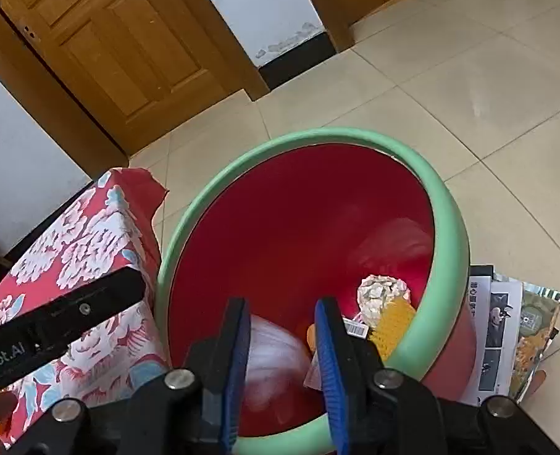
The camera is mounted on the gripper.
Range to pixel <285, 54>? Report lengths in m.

1.555 m

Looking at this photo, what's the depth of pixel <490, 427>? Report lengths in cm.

6.2 cm

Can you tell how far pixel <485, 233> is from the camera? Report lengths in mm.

742 mm

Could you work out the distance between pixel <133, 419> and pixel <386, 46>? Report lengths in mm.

1661 mm

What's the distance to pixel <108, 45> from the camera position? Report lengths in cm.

157.6 cm

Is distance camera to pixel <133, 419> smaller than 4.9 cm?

no

